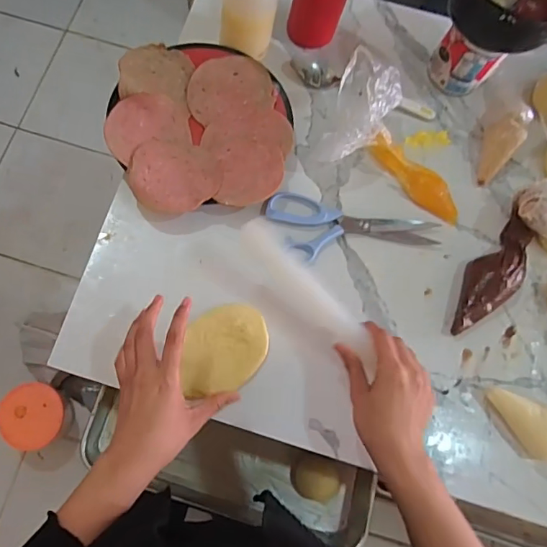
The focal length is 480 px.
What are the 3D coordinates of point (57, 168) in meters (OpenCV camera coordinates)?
(-0.653, -0.316, 1.367)

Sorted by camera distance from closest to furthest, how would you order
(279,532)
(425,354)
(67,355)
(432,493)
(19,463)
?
(279,532), (432,493), (67,355), (425,354), (19,463)

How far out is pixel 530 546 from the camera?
72.1 cm

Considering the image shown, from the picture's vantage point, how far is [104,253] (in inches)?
20.66

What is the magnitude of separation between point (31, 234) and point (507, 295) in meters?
1.257

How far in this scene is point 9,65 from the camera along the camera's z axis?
1.507 meters

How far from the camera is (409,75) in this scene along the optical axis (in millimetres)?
666

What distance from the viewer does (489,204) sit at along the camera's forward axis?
62.3cm

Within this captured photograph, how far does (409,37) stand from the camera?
67.6 cm

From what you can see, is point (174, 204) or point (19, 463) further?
point (19, 463)

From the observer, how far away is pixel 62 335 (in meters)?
0.494

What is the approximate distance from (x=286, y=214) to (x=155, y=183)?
0.507 ft

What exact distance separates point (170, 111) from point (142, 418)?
1.212 feet

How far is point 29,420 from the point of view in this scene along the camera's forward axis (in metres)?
1.085

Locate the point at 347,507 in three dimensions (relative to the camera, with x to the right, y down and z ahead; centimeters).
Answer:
(10.1, 33.5, 71.6)

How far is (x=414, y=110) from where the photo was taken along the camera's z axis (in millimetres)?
638

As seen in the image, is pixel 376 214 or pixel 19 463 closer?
pixel 376 214

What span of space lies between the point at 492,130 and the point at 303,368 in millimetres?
373

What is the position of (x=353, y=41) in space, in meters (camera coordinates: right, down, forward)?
(0.102, -0.310, 0.663)

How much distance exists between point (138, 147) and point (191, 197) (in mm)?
92

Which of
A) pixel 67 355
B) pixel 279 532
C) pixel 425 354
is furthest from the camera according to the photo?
pixel 425 354

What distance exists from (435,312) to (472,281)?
2.01 inches

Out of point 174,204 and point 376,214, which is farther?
point 376,214
